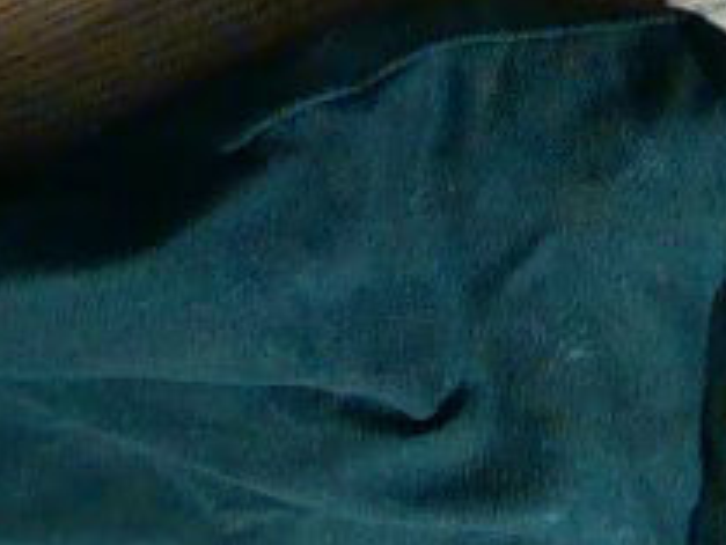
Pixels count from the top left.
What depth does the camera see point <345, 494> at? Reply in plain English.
Point <345, 494> lies at roughly 21.7 centimetres from the camera.
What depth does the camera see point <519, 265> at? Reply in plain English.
Point <519, 265> lies at roughly 19.7 centimetres from the camera.
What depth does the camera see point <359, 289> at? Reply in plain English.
Point <359, 289> lies at roughly 19.8 centimetres from the camera.
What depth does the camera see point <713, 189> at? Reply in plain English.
Point <713, 189> lies at roughly 19.2 centimetres from the camera.
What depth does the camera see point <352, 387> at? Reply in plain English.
Point <352, 387> lies at roughly 20.6 centimetres from the camera.
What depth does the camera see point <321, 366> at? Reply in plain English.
Point <321, 366> lies at roughly 20.4 centimetres from the camera.
